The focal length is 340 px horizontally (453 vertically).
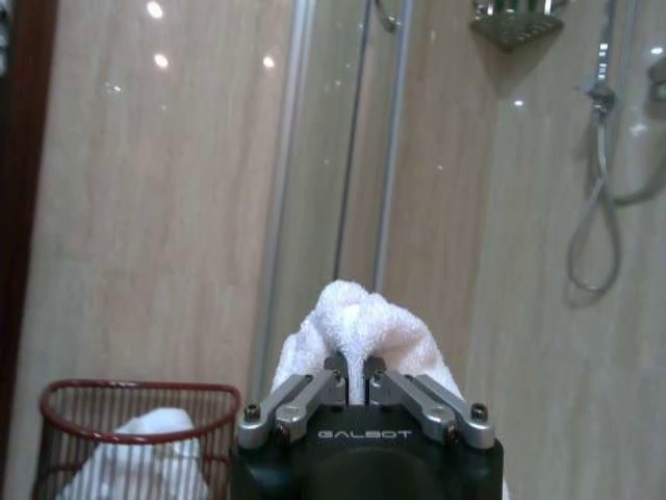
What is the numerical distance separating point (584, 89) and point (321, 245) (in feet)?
2.901

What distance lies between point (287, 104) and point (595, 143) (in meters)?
0.958

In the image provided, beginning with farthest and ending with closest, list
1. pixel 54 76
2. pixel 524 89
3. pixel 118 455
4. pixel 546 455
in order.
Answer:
pixel 524 89 → pixel 546 455 → pixel 54 76 → pixel 118 455

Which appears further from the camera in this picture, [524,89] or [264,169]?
[524,89]

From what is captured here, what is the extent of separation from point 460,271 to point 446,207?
196 millimetres

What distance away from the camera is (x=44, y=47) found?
700mm

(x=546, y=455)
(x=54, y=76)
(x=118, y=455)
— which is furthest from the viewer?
(x=546, y=455)

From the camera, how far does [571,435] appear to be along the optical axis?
98.4cm

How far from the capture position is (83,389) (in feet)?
2.473

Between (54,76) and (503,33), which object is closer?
(54,76)

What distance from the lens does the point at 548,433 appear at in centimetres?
103.5

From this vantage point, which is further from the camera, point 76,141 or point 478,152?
point 478,152

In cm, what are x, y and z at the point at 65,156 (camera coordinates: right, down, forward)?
(-60.5, -16.3, 73.7)

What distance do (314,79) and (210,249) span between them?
1.499 ft

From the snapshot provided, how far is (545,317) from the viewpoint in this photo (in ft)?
3.593

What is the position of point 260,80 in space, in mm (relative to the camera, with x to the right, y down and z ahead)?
(-211, -361, 926)

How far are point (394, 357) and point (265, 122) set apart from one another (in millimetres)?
835

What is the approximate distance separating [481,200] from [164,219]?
3.721ft

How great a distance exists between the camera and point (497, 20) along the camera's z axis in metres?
1.254

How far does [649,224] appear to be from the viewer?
90.8cm

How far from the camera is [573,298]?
40.76 inches

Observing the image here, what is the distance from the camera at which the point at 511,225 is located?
124.1 cm

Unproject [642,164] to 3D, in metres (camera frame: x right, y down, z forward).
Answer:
(0.865, -0.191, 0.939)
